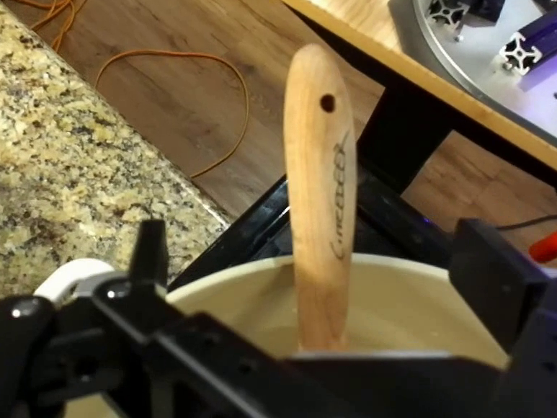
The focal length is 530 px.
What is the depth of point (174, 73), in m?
1.475
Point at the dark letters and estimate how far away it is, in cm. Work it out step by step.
Location: (341, 195)
Edge pixels: (335, 257), (340, 140)
Size in the image = sqrt((340 - 335)**2 + (257 - 140)**2) = 117 px
Actual size ~ 3.8 cm
Depth = focal length * actual size / size in the image = 530 * 3.8 / 117 = 17.2 cm
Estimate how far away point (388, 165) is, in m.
0.612
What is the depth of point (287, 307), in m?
0.198
